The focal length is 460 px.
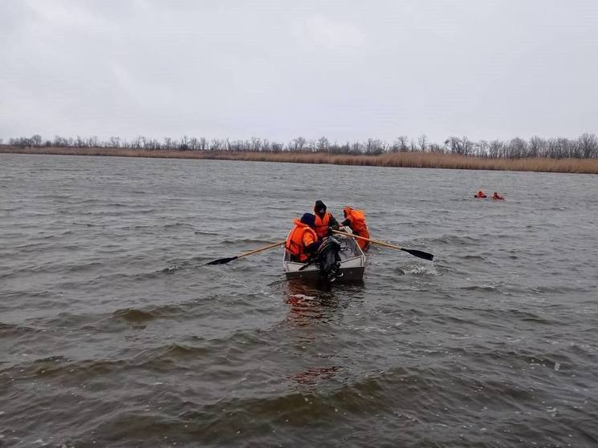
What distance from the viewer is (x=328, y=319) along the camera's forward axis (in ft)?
26.8

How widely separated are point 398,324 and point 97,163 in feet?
207

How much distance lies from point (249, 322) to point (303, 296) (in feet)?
5.71

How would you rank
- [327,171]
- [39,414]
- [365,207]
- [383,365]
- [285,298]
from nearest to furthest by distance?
[39,414] < [383,365] < [285,298] < [365,207] < [327,171]

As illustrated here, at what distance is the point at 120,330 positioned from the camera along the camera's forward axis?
24.4ft

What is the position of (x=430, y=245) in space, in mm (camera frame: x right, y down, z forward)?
(4299, 709, 15004)

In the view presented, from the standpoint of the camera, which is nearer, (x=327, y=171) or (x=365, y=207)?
(x=365, y=207)

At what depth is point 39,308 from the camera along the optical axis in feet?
27.0

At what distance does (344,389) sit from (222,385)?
5.08 feet

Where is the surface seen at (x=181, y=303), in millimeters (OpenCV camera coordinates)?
(-2254, 1519, 8783)

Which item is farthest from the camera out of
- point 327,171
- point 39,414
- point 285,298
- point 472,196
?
point 327,171

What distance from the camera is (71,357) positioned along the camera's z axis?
6405 millimetres

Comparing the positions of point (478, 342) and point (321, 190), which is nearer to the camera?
point (478, 342)

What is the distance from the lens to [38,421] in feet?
16.3

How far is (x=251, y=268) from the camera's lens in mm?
11728

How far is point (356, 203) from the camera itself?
87.8ft

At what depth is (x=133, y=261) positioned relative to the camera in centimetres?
1179

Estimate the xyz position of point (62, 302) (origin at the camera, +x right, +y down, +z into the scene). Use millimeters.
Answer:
(-4411, 1466, 8566)

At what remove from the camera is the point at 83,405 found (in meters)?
5.30

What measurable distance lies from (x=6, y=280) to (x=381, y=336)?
315 inches

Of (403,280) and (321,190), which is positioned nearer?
(403,280)

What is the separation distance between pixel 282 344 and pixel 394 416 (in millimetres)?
2293

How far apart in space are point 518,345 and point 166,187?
94.0 feet
